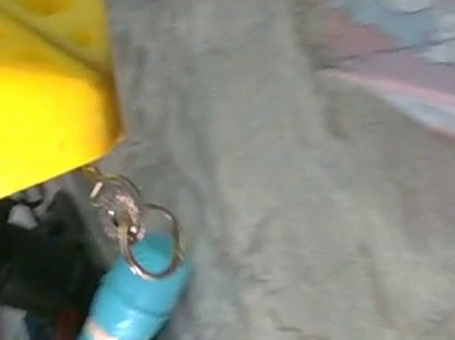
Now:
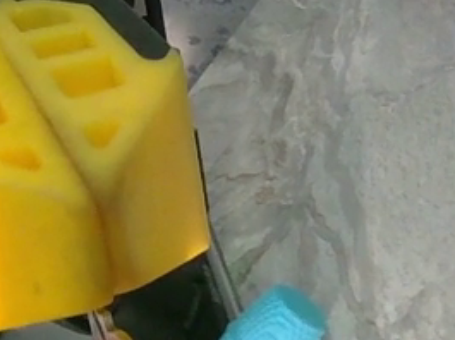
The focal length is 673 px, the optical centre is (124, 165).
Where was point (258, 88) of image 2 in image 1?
[117, 64]
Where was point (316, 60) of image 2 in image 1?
[165, 31]
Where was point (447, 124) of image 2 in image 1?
[273, 71]
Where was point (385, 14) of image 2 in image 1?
out of view
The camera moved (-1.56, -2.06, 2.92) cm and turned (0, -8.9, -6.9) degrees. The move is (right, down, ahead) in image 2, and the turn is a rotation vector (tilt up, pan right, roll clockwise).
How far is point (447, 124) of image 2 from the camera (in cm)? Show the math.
Match in image 1: (273, 71)
Lens distortion: small
With the camera's turn undone = (273, 71) rotated by (0, 8.9, 6.9) degrees = (398, 92)
Disparity in x = 398 - 447 = -49 px
Pixels from centre = 398 - 124 = 274 px
Depth = (focal length * move right - pixels from centre * move ahead) / disparity = (673 * (-1.56) - 274 * 2.92) / (-49) = (-1049.88 - 800.08) / (-49) = -1849.96 / (-49) = 37.8 cm
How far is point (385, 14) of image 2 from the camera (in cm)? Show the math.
Match in image 1: out of view, so can't triangulate
Estimated depth ~ 47.3 cm
